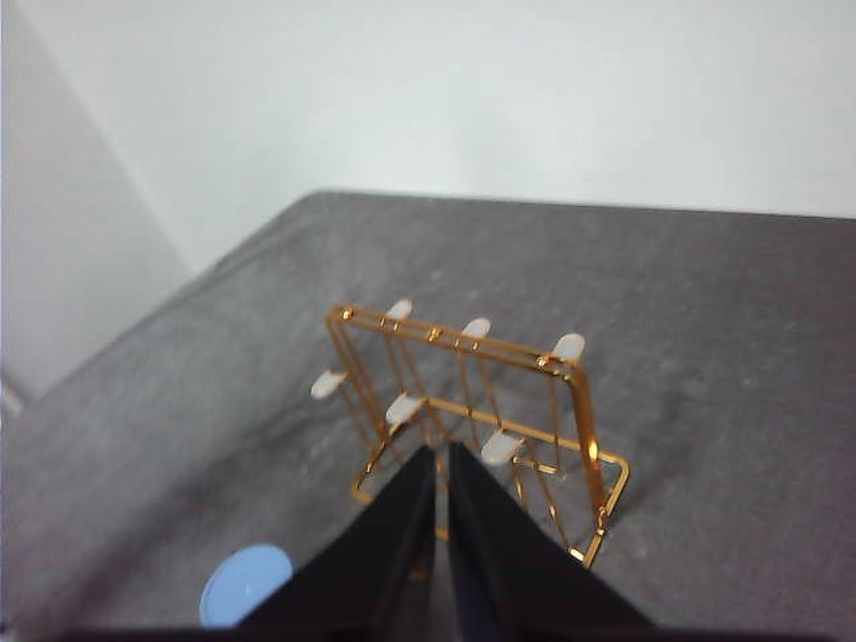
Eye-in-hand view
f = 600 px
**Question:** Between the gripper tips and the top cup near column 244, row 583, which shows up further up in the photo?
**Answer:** The gripper tips.

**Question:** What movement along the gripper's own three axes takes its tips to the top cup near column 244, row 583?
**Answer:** 11.1 centimeters left, 19.2 centimeters down and 16.2 centimeters forward.

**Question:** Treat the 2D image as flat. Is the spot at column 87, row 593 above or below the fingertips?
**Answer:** Below.

